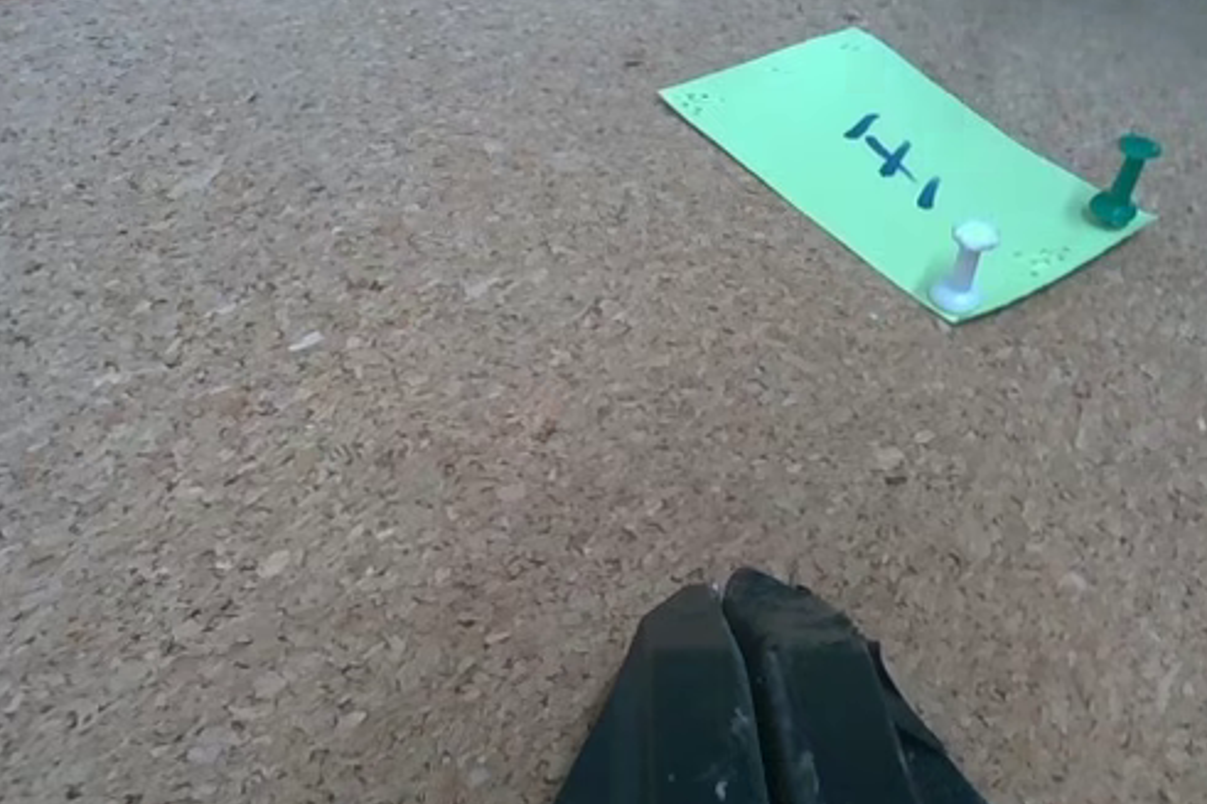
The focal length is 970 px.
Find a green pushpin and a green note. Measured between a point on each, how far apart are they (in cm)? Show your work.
Green pushpin: pixel (1127, 185), depth ~ 15.3 cm
Green note: pixel (905, 163), depth ~ 16.7 cm
Gap across the image ~ 3.3 cm
Depth gap = 16.7 - 15.3 = 1.4 cm
Total distance = sqrt(gap across the image**2 + depth gap**2) = sqrt(3.3**2 + 1.4**2) = 3.6 cm
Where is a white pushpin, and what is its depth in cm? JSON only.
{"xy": [964, 264], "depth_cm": 14.0}
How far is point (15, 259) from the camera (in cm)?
13.0
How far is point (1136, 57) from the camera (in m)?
0.20
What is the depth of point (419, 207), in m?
0.14
